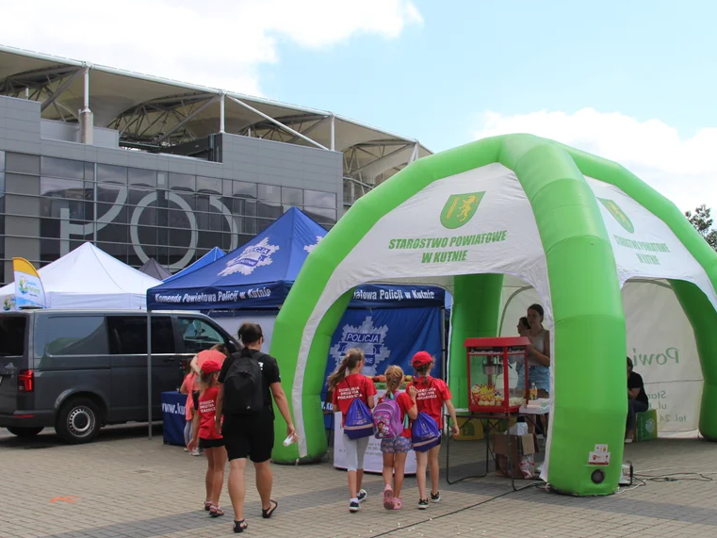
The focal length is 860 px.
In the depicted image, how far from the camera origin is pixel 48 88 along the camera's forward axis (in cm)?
4910

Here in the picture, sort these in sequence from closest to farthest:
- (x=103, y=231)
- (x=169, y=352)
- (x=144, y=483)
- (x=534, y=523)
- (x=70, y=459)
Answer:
(x=534, y=523) → (x=144, y=483) → (x=70, y=459) → (x=169, y=352) → (x=103, y=231)

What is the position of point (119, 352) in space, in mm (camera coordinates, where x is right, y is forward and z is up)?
(-3725, 13440, -1308)

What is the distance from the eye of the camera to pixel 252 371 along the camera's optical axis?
23.7 ft

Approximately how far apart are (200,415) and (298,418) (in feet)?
9.59

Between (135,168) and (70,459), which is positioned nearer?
(70,459)

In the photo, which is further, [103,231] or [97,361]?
[103,231]

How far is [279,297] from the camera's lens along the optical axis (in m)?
11.7

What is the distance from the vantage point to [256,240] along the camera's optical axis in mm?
13630

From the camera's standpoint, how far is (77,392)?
12953mm

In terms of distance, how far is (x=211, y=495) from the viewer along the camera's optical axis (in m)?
7.65

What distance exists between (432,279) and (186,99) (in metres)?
42.9

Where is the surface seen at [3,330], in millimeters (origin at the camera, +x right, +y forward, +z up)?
(-5345, 13052, -924)

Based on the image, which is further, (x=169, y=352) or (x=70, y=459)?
(x=169, y=352)

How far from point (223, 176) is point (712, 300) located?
42.7 meters

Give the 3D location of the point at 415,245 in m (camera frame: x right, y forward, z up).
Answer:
(0.68, 10.34, 0.28)

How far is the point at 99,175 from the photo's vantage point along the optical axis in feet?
155

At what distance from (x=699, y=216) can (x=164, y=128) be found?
3434 centimetres

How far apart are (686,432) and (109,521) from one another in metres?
8.75

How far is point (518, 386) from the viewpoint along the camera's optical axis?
1012cm

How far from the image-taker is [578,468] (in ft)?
26.5

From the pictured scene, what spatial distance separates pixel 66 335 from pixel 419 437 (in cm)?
703

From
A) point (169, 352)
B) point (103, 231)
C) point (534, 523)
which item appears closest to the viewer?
point (534, 523)
